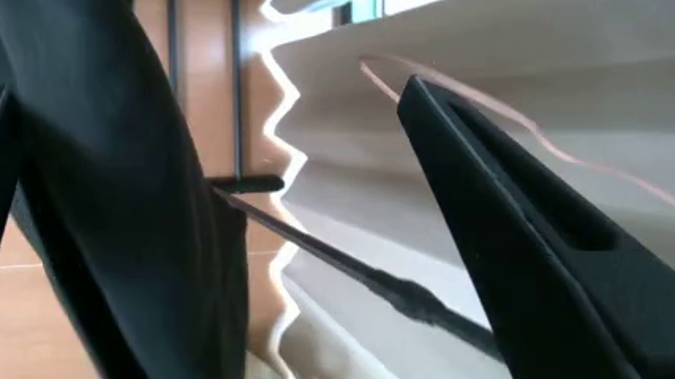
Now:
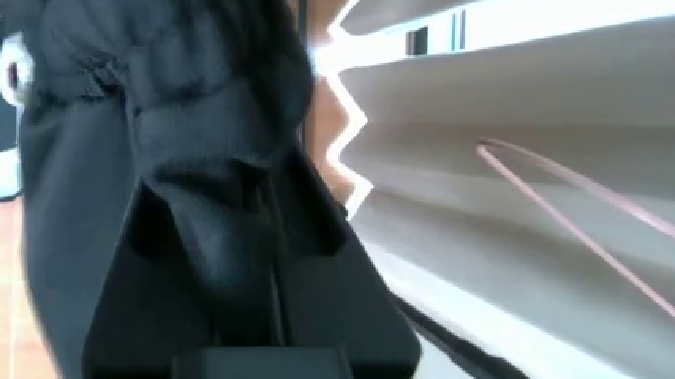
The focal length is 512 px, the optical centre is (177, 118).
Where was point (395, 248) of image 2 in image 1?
[331, 210]
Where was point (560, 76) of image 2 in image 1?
[460, 36]
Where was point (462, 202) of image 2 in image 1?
[383, 162]
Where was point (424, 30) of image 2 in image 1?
[348, 5]
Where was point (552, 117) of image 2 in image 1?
[455, 74]
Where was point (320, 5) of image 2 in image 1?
out of view
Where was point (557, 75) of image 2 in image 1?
[457, 35]
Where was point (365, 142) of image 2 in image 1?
[298, 115]
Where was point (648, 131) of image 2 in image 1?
[530, 78]
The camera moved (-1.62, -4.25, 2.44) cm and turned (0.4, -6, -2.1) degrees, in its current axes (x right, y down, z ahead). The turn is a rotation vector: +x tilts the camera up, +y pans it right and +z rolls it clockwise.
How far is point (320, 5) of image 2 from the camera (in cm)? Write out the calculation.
In image 1: out of view, so can't triangulate
Depth by eye: about 119.8 cm
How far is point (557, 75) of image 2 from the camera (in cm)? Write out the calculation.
In image 1: (457, 35)
Lens distortion: small
Without the rotation = (457, 35) rotated by (-0.4, 6, 2.1) degrees = (534, 45)
Parallax in y = 45 - 75 = -30 px
Pixels from centre = 45 - 118 = -73 px
Depth = (focal length * move down - pixels from centre * move ahead) / parallax = (512 * (-4.25) - (-73) * 2.44) / (-30) = (-2176 - (-178.12)) / (-30) = -1997.88 / (-30) = 66.6 cm
